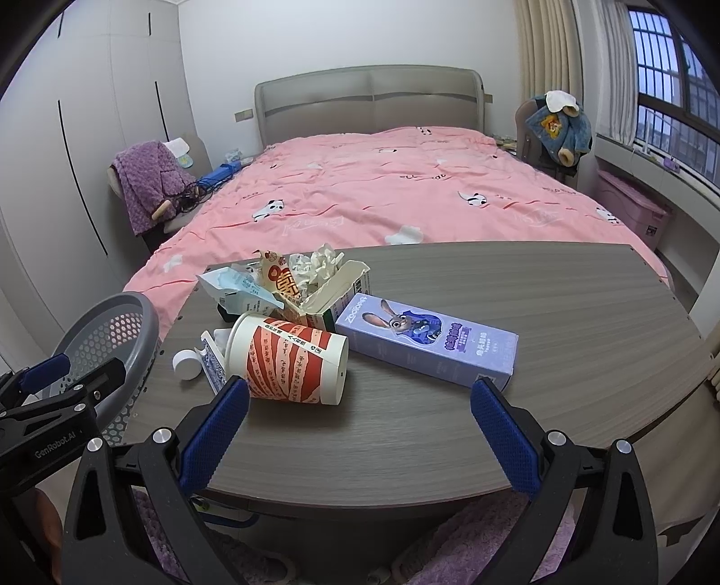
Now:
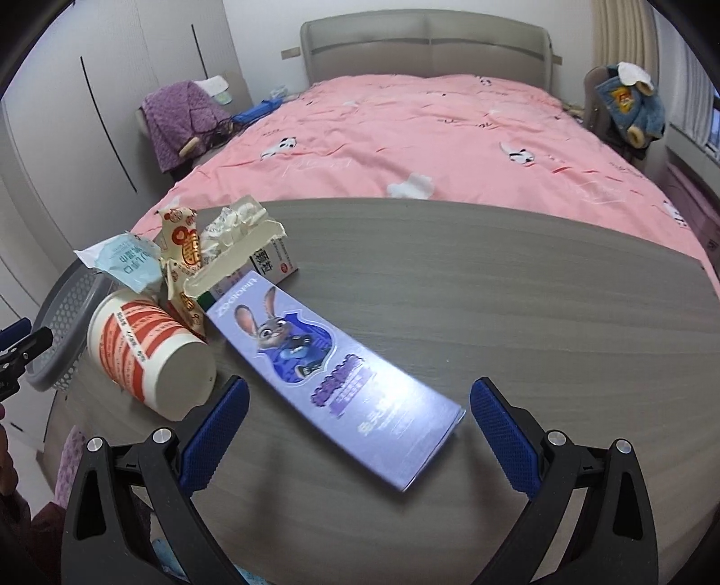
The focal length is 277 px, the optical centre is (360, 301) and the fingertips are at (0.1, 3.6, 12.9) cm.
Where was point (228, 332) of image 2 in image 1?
[365, 329]
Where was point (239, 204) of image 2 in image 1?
[322, 249]
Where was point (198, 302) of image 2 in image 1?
[323, 317]
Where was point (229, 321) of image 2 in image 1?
[361, 323]
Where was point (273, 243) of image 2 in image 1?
[364, 275]
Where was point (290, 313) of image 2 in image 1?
[405, 311]
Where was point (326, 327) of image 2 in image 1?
[432, 314]
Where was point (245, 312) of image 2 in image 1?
[371, 316]
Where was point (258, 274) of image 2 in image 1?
[363, 294]
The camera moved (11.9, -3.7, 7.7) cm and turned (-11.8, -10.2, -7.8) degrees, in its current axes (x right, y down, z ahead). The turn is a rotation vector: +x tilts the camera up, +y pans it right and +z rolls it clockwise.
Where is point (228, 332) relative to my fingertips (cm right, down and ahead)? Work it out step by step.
In image 1: (365, 329)
Lens distortion: small
With the camera's turn undone = (365, 329) rotated by (11.8, 10.2, 7.8) degrees = (415, 276)
Disparity in x = 415 - 228 = 187 px
Pixels from centre = 415 - 360 = 55 px
Depth = (focal length * move right - pixels from centre * move ahead) / disparity = (277 * 11.9 - 55 * 7.7) / 187 = (3296.3 - 423.5) / 187 = 2872.8 / 187 = 15.4 cm
Right of the camera ≈ -8.0 cm
Down from the camera ≈ 1.9 cm
Offset = (right, down, depth) - fingertips = (-8.0, 1.9, 15.4) - (0.1, 3.6, 12.9) = (-8.1, -1.7, 2.5) cm
Is that point where the fingertips would close? no
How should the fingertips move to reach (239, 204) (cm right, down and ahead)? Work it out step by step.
In image 1: (322, 249)
Lens distortion: too large to triangulate
Estimated depth ≈ 20.4 cm
Right of the camera ≈ -10.1 cm
Down from the camera ≈ -8.1 cm
Offset = (right, down, depth) - fingertips = (-10.1, -8.1, 20.4) - (0.1, 3.6, 12.9) = (-10.2, -11.7, 7.5) cm
Is that point where the fingertips would close? no
